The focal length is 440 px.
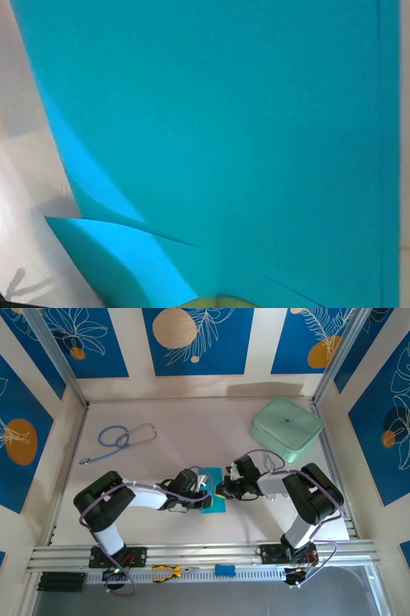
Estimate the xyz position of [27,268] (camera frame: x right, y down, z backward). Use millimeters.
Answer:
(-108, 70, -264)

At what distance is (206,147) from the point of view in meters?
0.079

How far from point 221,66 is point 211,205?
0.093ft

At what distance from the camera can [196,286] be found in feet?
0.325

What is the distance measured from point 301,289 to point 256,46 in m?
0.041

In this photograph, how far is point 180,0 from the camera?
72 millimetres

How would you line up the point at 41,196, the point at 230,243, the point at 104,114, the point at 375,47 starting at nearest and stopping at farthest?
the point at 375,47
the point at 230,243
the point at 104,114
the point at 41,196

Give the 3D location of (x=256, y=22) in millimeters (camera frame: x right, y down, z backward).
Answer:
(7, -18, -61)

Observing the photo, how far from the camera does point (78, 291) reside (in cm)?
19.1

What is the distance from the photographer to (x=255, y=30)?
0.202 ft

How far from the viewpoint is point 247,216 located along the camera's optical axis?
77mm

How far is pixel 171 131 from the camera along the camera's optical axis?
8.6 cm

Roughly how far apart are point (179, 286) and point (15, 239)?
0.190m

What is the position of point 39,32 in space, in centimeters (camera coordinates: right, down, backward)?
(-4.5, -3.3, -11.9)

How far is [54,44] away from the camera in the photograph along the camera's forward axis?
0.114 m

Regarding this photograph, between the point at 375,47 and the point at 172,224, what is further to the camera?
the point at 172,224

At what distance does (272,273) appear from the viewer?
77 millimetres

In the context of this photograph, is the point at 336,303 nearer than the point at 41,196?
Yes

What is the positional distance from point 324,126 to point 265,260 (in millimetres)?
30

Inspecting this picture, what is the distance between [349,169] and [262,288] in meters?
0.034

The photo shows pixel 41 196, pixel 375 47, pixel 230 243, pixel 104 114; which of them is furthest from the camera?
pixel 41 196

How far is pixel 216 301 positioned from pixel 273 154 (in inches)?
1.45

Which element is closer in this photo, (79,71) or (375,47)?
(375,47)
